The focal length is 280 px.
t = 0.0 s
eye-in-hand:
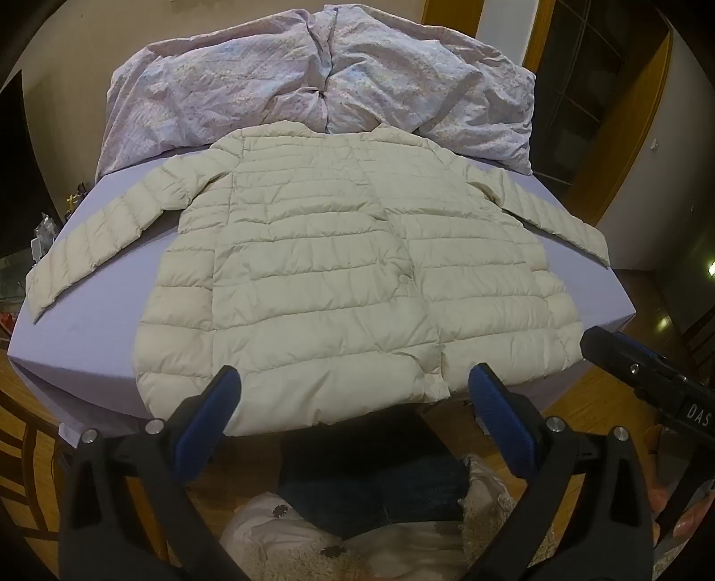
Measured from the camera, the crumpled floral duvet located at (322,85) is 492mm away.
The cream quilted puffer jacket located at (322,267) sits 262mm from the camera.
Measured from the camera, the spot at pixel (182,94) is 378mm away.
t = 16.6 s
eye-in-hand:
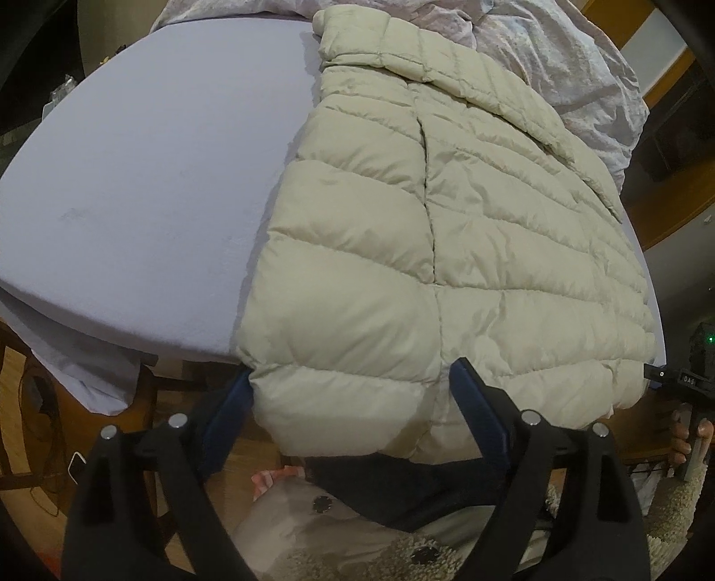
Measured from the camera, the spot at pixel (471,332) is 122mm away.
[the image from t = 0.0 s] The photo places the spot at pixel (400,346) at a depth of 221mm.
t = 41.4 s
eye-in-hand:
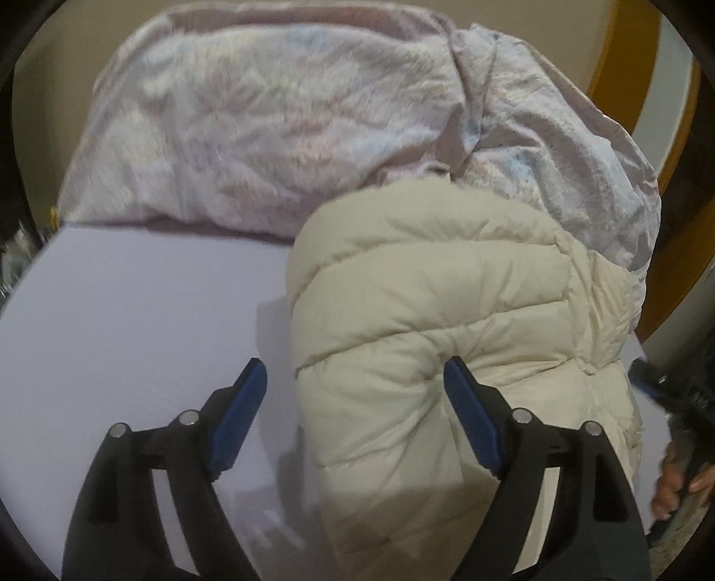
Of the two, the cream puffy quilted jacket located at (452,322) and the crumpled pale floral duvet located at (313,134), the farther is the crumpled pale floral duvet.
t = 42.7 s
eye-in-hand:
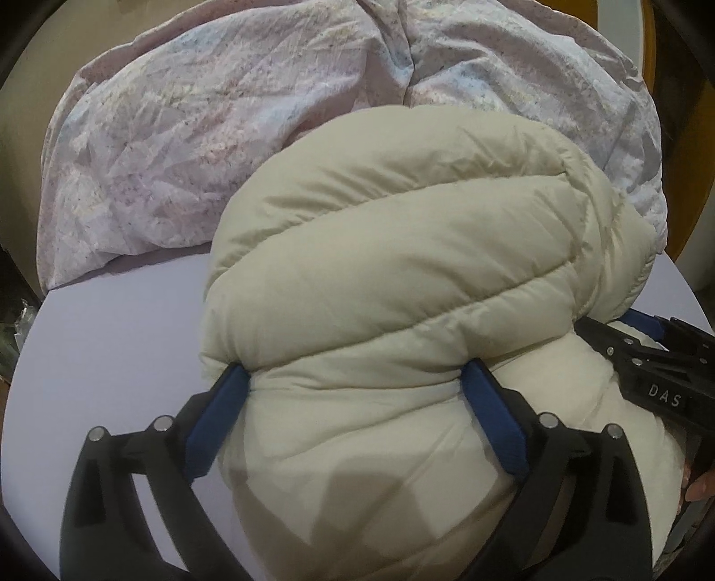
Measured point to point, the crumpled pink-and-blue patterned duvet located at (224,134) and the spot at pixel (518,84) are 302mm apart.
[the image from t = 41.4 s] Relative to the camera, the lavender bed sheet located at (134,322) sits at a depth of 182mm.
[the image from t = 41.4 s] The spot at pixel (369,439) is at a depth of 101mm.
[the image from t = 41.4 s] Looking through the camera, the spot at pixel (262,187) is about 246mm away.
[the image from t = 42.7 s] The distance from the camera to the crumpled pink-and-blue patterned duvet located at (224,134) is 192mm.
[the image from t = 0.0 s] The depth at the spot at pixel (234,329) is 221mm.
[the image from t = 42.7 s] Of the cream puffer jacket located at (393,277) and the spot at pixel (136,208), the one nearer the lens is the cream puffer jacket located at (393,277).
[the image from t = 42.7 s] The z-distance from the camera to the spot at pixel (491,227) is 87mm.
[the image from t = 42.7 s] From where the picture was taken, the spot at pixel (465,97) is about 204mm away.
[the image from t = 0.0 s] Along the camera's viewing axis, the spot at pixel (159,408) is 173mm out.
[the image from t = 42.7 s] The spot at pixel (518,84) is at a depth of 191mm.
